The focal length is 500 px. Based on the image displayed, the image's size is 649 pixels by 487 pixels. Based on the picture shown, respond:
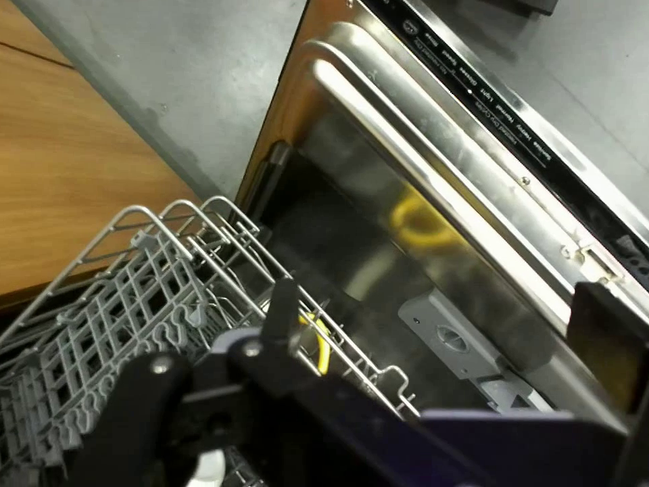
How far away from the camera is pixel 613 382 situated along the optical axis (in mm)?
132

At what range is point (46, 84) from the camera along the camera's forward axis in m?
0.87

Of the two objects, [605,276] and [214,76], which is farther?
[214,76]

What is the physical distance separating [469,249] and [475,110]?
0.10 metres

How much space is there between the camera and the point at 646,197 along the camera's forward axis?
1.00 meters

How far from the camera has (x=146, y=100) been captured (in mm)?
1143

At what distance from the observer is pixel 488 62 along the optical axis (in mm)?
1021

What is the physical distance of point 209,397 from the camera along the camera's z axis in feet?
0.36

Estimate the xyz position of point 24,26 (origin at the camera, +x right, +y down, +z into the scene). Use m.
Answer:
(-0.596, -0.434, 1.015)

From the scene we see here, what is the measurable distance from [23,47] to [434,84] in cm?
87.5

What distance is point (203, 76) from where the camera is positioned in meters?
1.11

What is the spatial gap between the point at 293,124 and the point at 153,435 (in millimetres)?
382

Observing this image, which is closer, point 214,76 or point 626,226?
point 626,226

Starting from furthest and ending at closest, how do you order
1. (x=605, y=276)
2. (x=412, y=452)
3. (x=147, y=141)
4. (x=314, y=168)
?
(x=147, y=141) → (x=314, y=168) → (x=605, y=276) → (x=412, y=452)

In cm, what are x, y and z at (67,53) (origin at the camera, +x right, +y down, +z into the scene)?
(-58.8, -43.7, 116.3)

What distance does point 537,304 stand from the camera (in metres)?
0.36

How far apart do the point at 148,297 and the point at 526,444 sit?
33.3 cm
